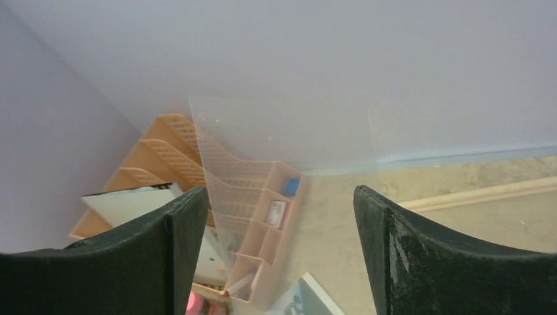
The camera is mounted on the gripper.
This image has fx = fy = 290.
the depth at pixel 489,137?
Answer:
That's 600 millimeters.
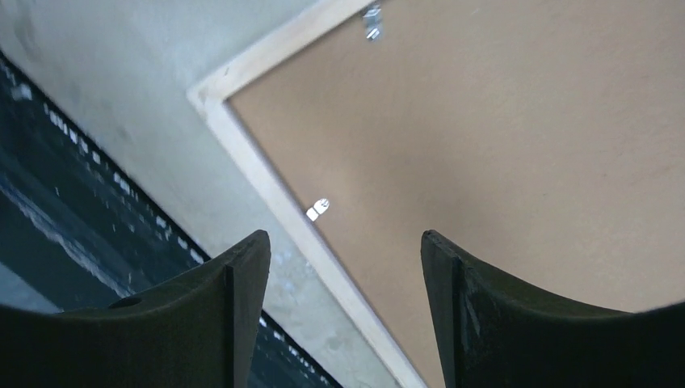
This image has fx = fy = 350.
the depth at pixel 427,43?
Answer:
That's 211 millimeters.
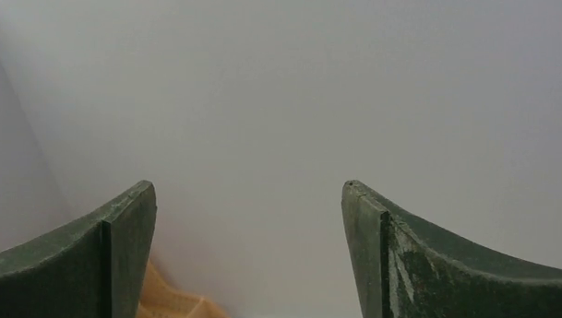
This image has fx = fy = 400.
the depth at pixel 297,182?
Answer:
That's 756 millimeters.
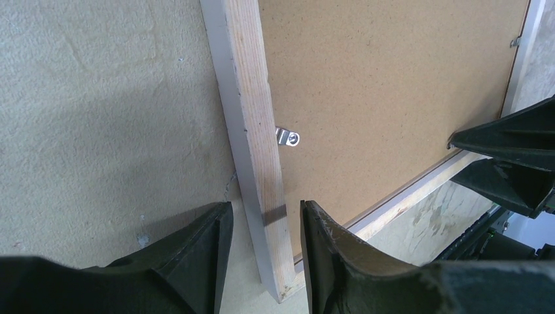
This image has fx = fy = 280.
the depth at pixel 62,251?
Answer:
That's 113 millimeters.
